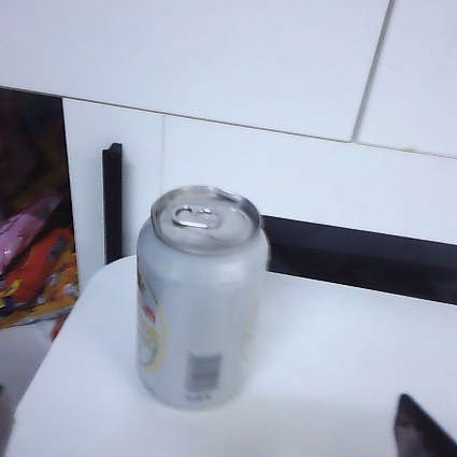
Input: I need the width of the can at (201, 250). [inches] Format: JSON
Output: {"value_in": 2.2}
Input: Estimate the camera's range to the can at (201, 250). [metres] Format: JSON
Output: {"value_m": 0.214}
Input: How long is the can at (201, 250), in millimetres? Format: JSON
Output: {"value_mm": 122}
